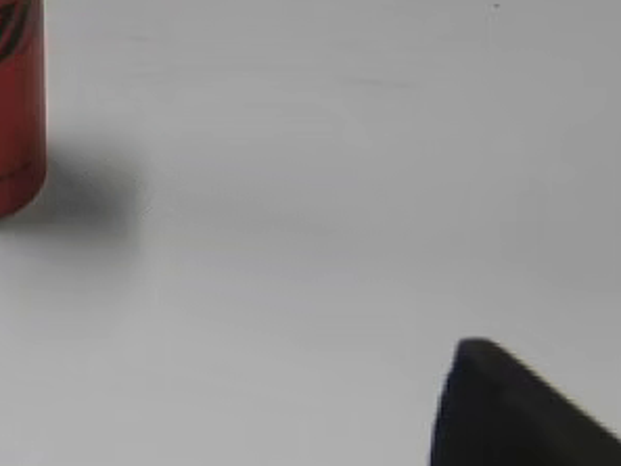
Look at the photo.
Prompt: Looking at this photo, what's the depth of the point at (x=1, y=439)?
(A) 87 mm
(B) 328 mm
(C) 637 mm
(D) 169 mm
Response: B

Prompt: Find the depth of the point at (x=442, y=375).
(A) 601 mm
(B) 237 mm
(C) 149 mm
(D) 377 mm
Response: D

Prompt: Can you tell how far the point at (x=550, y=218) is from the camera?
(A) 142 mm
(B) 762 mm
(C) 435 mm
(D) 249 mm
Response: C

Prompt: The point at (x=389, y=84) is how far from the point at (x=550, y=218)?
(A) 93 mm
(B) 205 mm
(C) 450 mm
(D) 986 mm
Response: A

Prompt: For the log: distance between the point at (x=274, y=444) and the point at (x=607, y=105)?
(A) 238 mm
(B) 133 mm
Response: A

